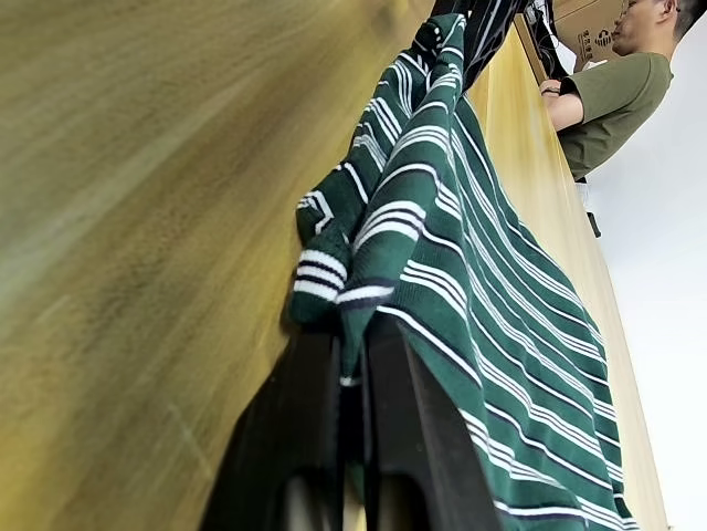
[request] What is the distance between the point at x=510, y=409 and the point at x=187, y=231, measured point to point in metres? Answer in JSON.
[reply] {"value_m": 0.157}
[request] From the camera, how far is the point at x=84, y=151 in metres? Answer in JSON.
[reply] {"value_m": 0.068}
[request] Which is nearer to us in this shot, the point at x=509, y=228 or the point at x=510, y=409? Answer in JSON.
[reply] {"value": "point at x=510, y=409"}
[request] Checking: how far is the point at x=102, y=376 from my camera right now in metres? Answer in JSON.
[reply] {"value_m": 0.061}
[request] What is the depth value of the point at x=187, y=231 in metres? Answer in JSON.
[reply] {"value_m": 0.080}
